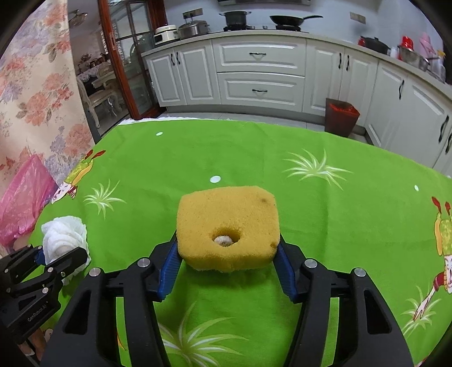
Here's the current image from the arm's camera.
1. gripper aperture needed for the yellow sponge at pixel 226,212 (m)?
0.063 m.
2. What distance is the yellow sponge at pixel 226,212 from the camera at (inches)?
4.3 in.
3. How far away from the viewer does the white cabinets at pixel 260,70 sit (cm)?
114.0 cm.
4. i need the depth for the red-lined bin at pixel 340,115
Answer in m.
0.942 m.
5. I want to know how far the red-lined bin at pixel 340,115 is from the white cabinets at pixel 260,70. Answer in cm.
70.3 cm.
